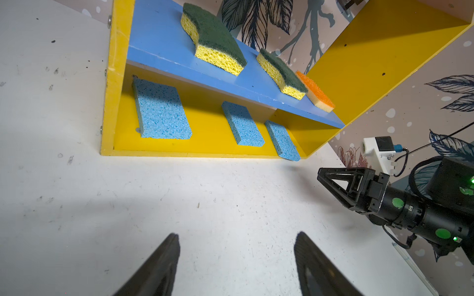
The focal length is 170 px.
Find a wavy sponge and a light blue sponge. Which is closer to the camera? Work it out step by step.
Wavy sponge: at (292, 86), depth ~ 29.8 cm
Light blue sponge: at (162, 116), depth ~ 27.0 cm
Comparison: 27.0 < 29.8
Closer: light blue sponge
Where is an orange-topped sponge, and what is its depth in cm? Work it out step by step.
Location: (316, 96)
Opposite edges: (296, 72), (330, 111)
Apparent size = sqrt((330 - 296)**2 + (111 - 72)**2) = 52 px
Actual size ~ 12.4 cm
Distance = focal length * actual size / apparent size = 170 * 12.4 / 52 = 40.5 cm
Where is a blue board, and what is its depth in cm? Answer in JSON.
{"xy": [162, 48], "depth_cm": 16.2}
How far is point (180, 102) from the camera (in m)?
0.316
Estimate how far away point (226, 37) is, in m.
0.214
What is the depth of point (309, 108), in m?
0.346
